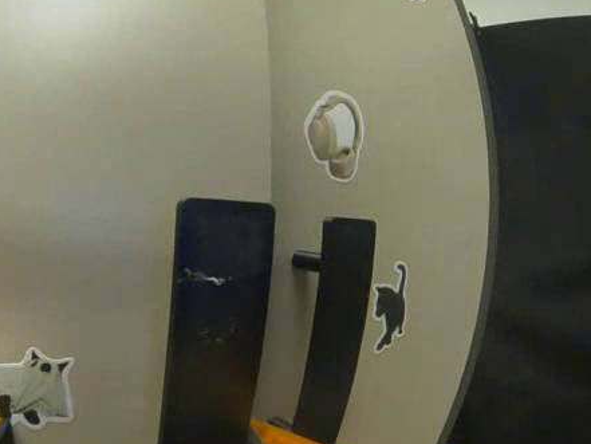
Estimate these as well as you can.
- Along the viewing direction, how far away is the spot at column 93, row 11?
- 13.7 centimetres
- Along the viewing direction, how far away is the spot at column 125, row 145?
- 14.4 centimetres
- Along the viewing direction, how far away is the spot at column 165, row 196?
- 15.2 centimetres
